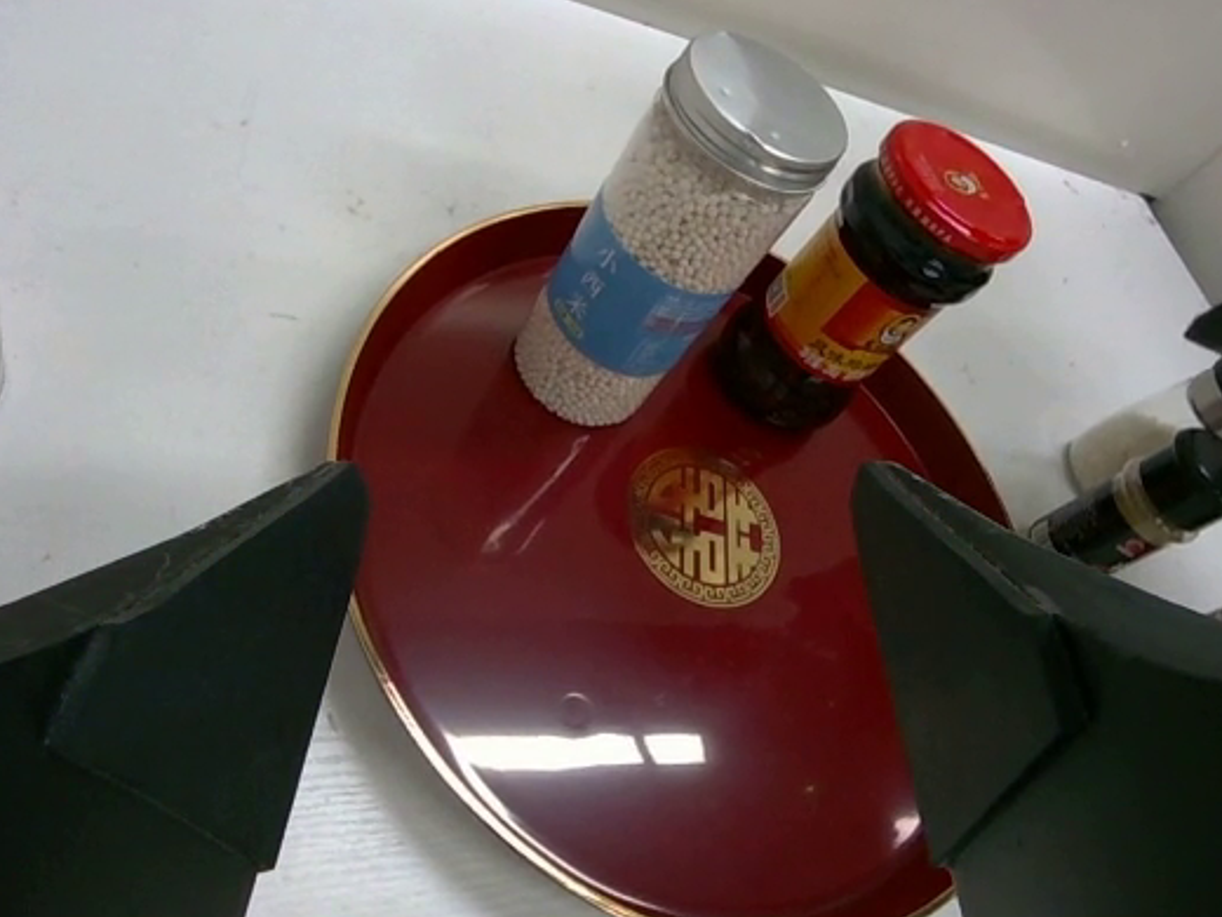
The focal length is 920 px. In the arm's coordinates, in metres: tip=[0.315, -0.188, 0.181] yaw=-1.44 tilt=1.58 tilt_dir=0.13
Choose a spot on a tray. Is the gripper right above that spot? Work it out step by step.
Tray: at (612, 621)
Where the gripper would land: (356, 775)
Gap right in the image ~ 0.078 m
Gap up in the image ~ 0.062 m
Image right, in the arm's axes = (cos(yaw), sin(yaw)) = (cos(-1.44), sin(-1.44)) = (0.130, -0.991)
Image up, in the arm's axes = (-sin(yaw), cos(yaw)) = (0.991, 0.130)
Move = gap right * image right + gap up * image up = 0.078 * (0.130, -0.991) + 0.062 * (0.991, 0.130) = (0.072, -0.069) m
Goal = tip + move = (0.315, -0.188) + (0.072, -0.069) = (0.387, -0.257) m
Distance to move = sqrt(0.072**2 + (-0.069)**2) = 0.100 m
Lined up (within 0.02 m)? 0.100 >= 0.02, so no
